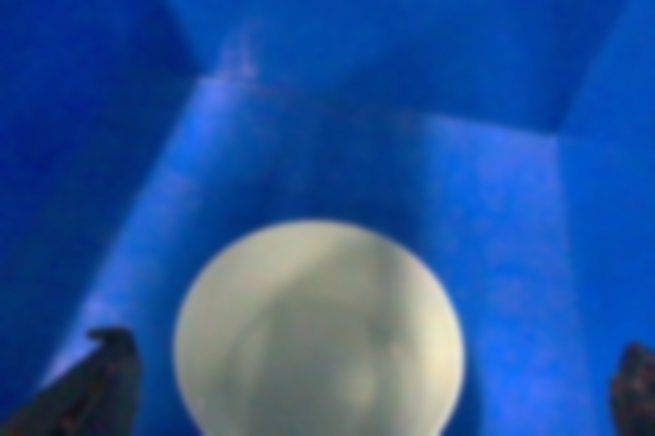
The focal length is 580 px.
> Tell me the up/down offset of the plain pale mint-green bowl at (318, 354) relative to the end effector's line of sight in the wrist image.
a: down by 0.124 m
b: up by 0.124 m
a
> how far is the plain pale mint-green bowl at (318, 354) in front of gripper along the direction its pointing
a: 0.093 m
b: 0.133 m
b
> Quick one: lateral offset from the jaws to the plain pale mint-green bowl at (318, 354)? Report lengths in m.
left by 0.015 m
